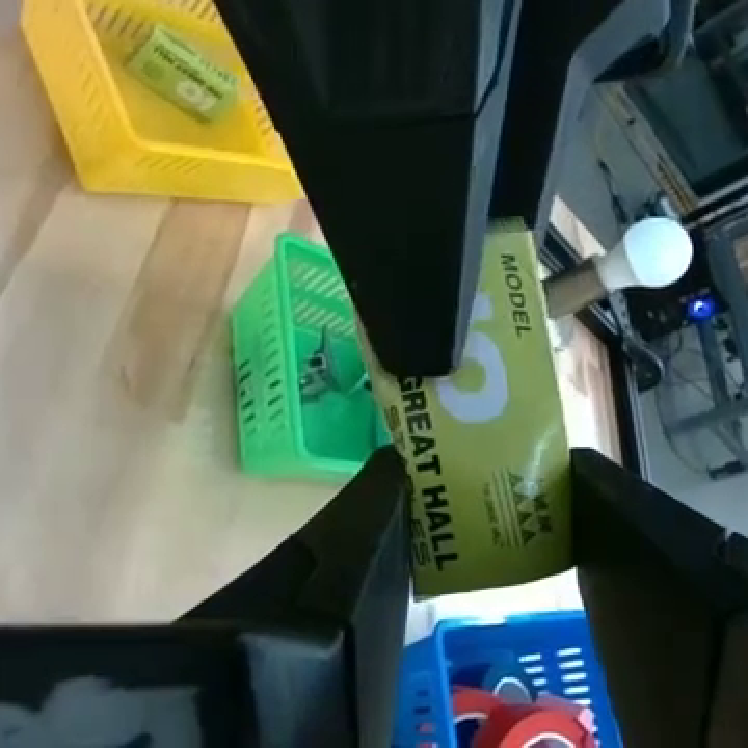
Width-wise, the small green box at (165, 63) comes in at 28 mm.
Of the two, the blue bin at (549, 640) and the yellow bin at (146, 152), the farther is the blue bin.
